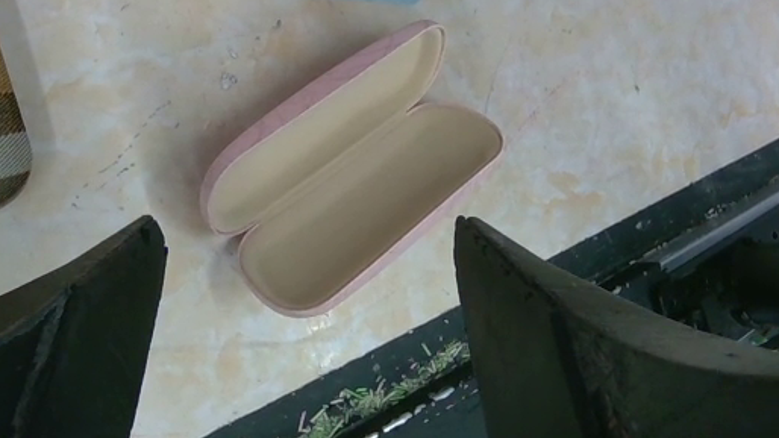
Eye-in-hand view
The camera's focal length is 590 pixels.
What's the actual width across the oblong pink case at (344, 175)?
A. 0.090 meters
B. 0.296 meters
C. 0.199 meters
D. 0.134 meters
A
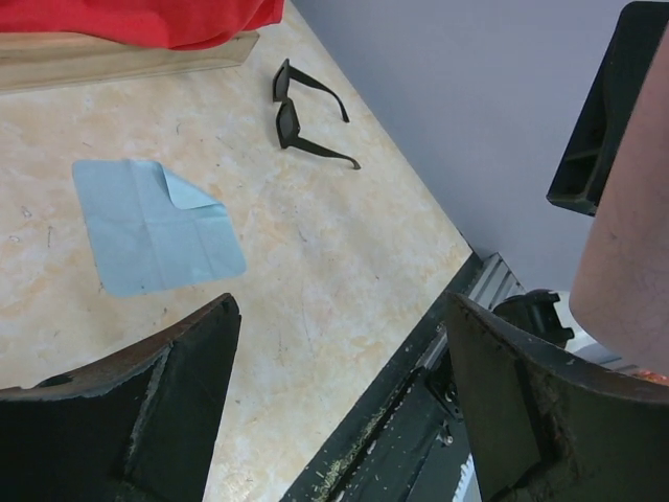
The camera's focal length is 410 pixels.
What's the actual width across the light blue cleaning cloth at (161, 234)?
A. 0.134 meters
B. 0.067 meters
A
